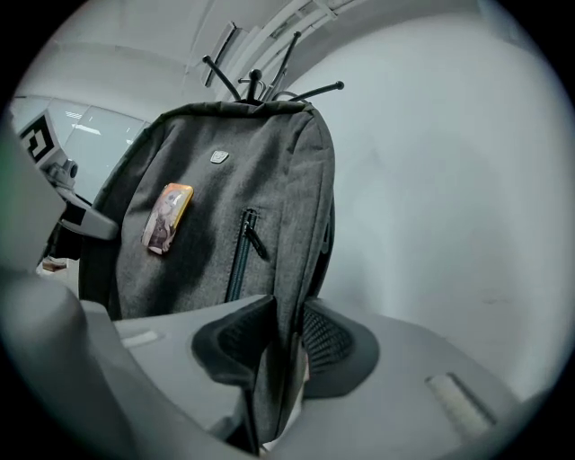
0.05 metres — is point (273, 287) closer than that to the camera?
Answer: No.
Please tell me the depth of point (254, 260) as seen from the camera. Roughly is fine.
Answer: About 0.12 metres.
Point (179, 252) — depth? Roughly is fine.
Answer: Somewhere near 0.12 metres.
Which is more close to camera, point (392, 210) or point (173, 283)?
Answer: Looks like point (173, 283).
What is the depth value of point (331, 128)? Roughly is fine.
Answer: It's 0.42 metres away.
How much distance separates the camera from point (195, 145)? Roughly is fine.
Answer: About 0.14 metres from the camera.
